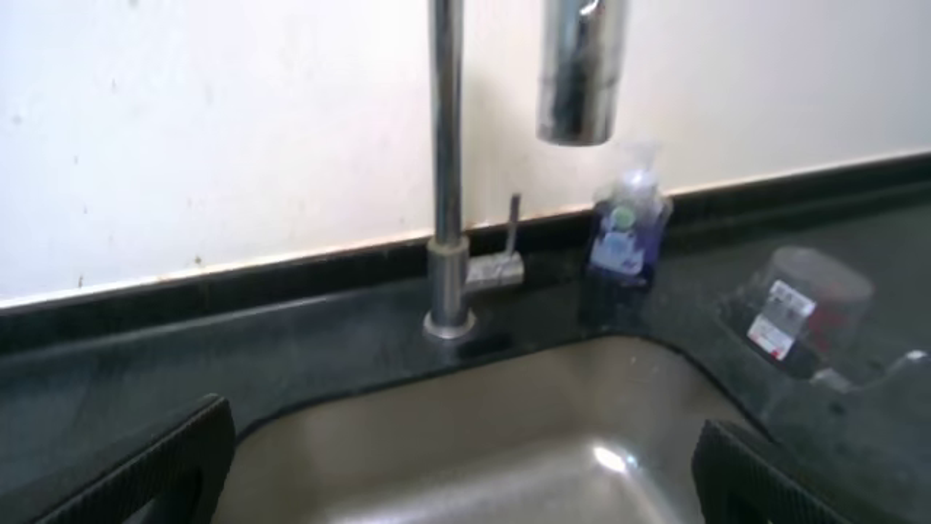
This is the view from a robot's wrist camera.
Query: distance camera the sink basin located at x=480, y=438
Measure in millimetres.
Result: ~495 mm
Query: How far forward along the gripper's pointing direction does the faucet located at x=450, y=175 sit relative to the gripper's fingertips, in millimetres?
Result: ~300 mm
Query: By how much, and which way, is the faucet located at x=450, y=175 off to the side of the gripper, in millimetres?
Result: left by 17 mm
Query: Need the vertical delta between the gripper's pointing axis and the sink basin located at x=480, y=438 in gripper coordinates. Measure in millimetres.
Result: down by 316 mm
